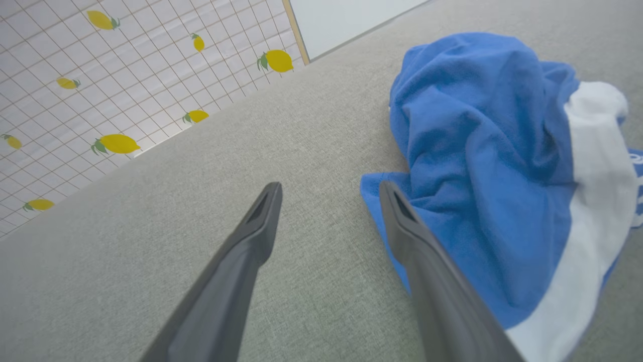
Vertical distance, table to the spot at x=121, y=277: 0.000 m
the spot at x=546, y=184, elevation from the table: 0.020 m
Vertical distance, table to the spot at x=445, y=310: 0.088 m
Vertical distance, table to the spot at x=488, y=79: 0.062 m
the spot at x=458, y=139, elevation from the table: 0.049 m
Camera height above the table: 0.160 m
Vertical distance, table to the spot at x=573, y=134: 0.050 m
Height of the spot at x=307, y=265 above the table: 0.000 m
